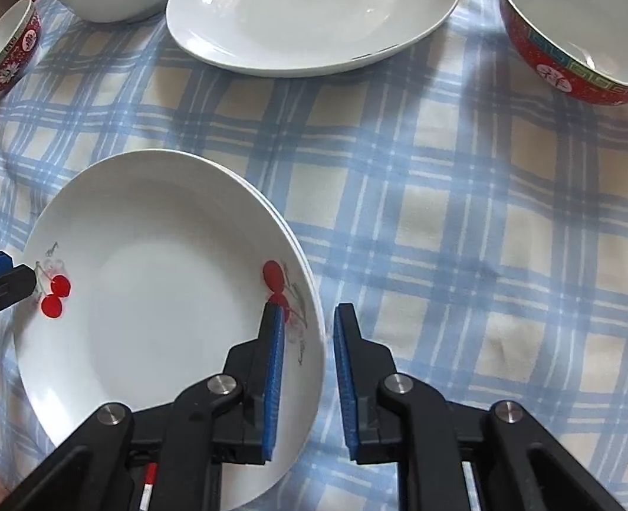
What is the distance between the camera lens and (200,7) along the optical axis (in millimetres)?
196

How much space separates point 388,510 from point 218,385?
12.1cm

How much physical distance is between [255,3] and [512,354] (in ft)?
0.85

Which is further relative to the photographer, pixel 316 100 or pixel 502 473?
pixel 316 100

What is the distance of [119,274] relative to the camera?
159mm

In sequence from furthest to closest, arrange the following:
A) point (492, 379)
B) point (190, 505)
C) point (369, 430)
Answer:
point (492, 379), point (369, 430), point (190, 505)

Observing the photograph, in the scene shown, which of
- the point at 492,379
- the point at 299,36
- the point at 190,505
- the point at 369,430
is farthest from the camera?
the point at 299,36

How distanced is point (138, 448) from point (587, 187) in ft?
0.69

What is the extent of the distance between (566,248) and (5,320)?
36.4cm

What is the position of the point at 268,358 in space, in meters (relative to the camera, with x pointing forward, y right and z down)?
(0.088, -0.011, 0.026)

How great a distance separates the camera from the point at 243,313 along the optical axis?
0.14 metres

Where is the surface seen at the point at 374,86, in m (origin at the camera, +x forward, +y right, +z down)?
(0.173, 0.032, -0.087)

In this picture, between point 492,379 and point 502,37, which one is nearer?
point 492,379

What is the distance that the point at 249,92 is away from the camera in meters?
0.19

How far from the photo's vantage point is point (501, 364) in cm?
14.2

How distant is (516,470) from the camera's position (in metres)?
0.05

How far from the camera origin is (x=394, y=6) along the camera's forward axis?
0.591 feet

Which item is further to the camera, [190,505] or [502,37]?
[502,37]

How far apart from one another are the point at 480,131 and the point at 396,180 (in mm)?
52

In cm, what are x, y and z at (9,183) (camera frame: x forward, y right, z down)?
(21.7, -25.1, -5.2)

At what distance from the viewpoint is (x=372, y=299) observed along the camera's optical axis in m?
0.16

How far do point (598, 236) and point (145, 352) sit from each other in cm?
22.5

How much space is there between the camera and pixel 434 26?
142 millimetres
